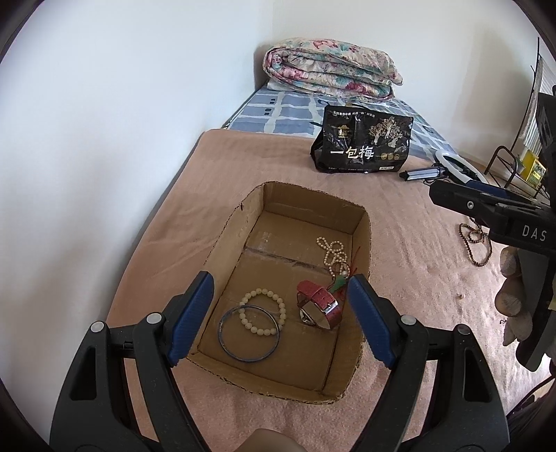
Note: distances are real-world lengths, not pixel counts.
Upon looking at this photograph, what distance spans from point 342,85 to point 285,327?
3.678 feet

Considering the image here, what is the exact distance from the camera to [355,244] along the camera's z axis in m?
0.300

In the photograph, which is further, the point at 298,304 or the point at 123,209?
the point at 123,209

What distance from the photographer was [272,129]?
0.616 m

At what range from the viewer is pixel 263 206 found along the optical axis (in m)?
0.348

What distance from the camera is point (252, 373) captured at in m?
0.190

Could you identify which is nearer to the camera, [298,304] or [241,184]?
[298,304]

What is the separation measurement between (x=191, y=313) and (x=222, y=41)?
28.34 inches

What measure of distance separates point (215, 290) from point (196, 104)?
449 mm

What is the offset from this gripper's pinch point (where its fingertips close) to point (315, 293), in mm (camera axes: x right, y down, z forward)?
(38, 42, 77)

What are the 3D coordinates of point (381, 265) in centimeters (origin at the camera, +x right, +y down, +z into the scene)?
(15.9, 7.3, 29.8)

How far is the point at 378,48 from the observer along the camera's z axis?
1.037 meters

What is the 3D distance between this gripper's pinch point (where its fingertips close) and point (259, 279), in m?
0.151

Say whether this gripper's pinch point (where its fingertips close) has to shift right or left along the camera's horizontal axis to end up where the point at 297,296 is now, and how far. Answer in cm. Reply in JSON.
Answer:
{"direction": "right", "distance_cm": 2.2}

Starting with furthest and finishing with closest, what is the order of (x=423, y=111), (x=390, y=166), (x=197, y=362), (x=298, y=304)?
(x=423, y=111) > (x=390, y=166) > (x=298, y=304) > (x=197, y=362)

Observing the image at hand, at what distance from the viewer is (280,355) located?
207mm

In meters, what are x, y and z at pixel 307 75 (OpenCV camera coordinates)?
(0.144, -0.723, 0.899)

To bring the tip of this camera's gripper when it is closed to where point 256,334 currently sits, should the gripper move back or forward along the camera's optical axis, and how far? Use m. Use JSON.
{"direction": "forward", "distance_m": 0.092}

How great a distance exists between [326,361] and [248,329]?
0.326 feet

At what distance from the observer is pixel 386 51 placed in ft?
3.403

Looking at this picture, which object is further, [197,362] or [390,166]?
[390,166]

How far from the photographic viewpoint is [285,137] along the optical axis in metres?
0.540

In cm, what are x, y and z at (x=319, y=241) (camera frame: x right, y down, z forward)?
(6.1, 3.5, 31.7)

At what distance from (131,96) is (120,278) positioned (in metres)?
0.293

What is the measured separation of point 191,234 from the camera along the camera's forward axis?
0.321 meters

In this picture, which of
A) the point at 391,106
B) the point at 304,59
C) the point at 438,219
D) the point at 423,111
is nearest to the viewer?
the point at 438,219

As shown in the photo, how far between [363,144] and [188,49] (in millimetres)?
450
